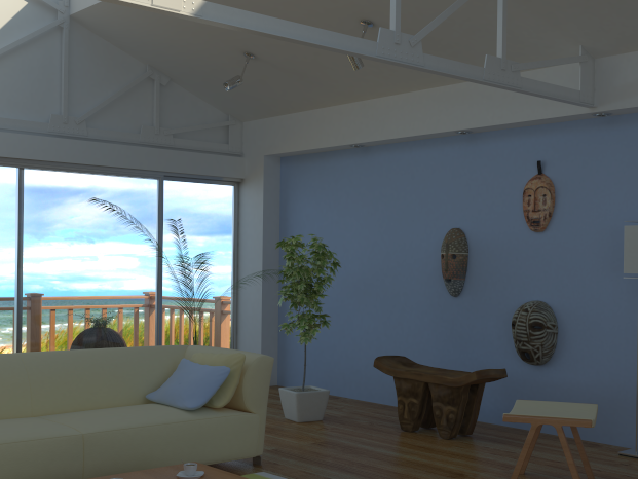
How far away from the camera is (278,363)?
8.76 metres

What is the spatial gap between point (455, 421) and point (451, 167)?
210 centimetres

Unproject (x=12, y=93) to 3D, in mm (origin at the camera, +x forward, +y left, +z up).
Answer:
(7565, 2498, 1192)

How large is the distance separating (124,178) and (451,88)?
10.0 feet

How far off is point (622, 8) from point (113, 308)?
492cm

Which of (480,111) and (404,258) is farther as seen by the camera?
(404,258)

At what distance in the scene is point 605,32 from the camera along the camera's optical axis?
564 cm

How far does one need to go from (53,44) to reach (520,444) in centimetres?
500

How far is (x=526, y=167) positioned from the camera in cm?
659

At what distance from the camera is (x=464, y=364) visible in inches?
275

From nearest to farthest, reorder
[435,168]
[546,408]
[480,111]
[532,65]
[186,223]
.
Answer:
[546,408], [532,65], [480,111], [435,168], [186,223]

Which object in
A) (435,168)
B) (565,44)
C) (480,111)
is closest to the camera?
(565,44)

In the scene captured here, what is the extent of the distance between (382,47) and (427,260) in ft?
9.53

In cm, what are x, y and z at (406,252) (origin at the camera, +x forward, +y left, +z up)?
(750, -72, -11)

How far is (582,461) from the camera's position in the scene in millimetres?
5008

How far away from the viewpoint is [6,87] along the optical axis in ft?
24.7

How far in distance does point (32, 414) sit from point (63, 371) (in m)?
0.30

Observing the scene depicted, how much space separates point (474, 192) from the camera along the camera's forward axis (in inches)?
274

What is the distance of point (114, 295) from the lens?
8.09 metres

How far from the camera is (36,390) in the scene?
198 inches

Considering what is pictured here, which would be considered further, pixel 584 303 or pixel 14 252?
pixel 14 252

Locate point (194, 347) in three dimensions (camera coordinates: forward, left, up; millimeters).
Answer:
(5769, 785, -687)
